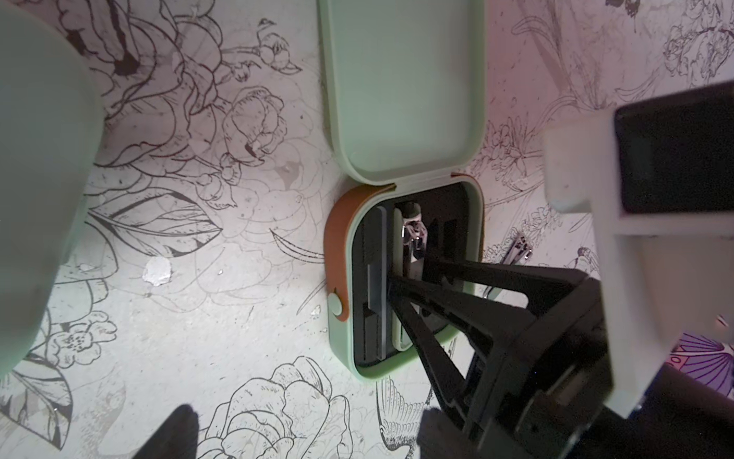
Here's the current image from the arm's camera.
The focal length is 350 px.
(1) Range to the open mint case at x=402, y=73? Roughly is fine.
Solution: 8 inches
(2) Work out which of the point at x=315, y=115 and the point at x=8, y=315 is closer to the camera.
Solution: the point at x=8, y=315
(3) Please compute the straight-line distance between the point at x=8, y=315 and the open mint case at x=402, y=73. Roughly is fine.
Solution: 7 inches
